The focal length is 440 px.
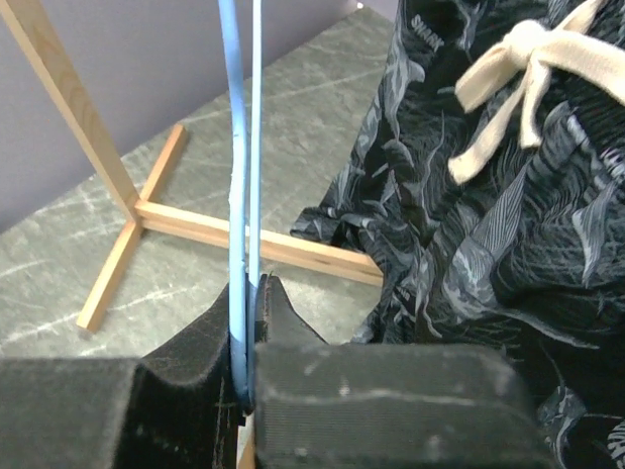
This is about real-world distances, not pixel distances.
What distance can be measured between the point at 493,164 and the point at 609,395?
0.11 metres

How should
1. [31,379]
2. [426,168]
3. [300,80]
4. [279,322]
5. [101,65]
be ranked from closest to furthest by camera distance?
1. [31,379]
2. [279,322]
3. [426,168]
4. [101,65]
5. [300,80]

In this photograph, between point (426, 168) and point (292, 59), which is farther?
point (292, 59)

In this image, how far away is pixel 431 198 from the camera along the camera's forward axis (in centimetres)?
27.6

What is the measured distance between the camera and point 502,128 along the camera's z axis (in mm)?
202

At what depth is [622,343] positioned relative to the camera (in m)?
0.15

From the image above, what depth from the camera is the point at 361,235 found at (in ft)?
1.53

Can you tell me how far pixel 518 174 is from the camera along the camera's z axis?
192 mm

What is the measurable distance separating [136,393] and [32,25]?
1.026 ft

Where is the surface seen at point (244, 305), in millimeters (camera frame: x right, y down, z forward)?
(-17, 17, 107)

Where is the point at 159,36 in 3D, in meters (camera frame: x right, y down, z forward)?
(-0.177, -0.228, 0.488)

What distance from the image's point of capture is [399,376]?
0.03 m

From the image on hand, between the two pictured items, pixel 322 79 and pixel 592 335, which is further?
pixel 322 79

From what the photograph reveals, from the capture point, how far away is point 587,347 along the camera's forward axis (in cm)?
16.7

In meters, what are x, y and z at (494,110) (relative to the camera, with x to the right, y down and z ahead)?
(0.084, -0.057, 0.209)

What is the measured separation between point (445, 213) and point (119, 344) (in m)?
0.35

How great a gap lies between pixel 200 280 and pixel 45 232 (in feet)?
0.64

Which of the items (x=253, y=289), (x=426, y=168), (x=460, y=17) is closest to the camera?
(x=253, y=289)

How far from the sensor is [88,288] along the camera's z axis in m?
0.46

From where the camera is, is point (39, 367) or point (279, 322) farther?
point (279, 322)

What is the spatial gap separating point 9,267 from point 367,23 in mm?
603

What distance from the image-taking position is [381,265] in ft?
1.38

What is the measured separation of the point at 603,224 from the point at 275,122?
1.565 feet
